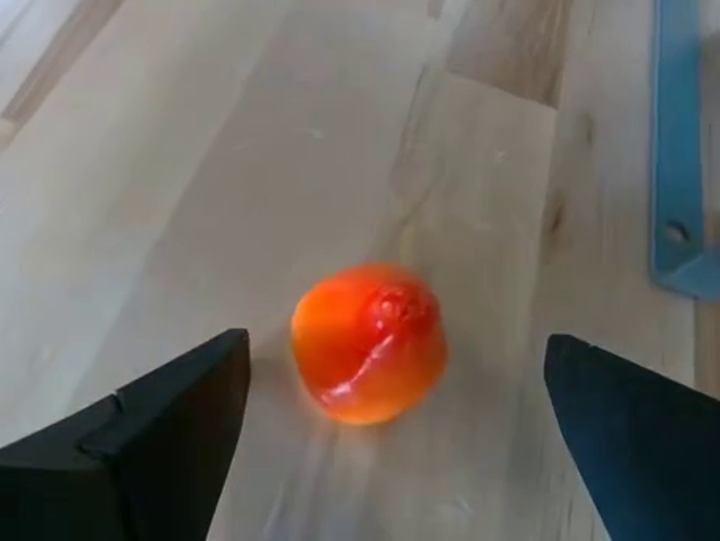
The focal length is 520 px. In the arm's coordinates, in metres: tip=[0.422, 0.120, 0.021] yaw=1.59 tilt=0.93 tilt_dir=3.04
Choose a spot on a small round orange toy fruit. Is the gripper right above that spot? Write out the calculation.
Small round orange toy fruit: pixel (368, 332)
Going straight down, the gripper lands at: (399, 365)
Gap right in the image: about -0.009 m
Gap up in the image: about 0.000 m
Image right, in the arm's axes = (cos(yaw), sin(yaw)) = (cos(1.59), sin(1.59)) = (-0.019, 1.000)
Image up, in the arm's axes = (-sin(yaw), cos(yaw)) = (-1.000, -0.019)
Move = gap right * image right + gap up * image up = -0.009 * (-0.019, 1.000) + 0.000 * (-1.000, -0.019) = (0.000, -0.009) m
New position = tip + move = (0.422, 0.120) + (0.000, -0.009) = (0.422, 0.111) m
Distance to move = sqrt(0.000^2 + (-0.009)^2) = 0.009 m
Lined up (within 0.02 m)? 0.009 < 0.02, so yes
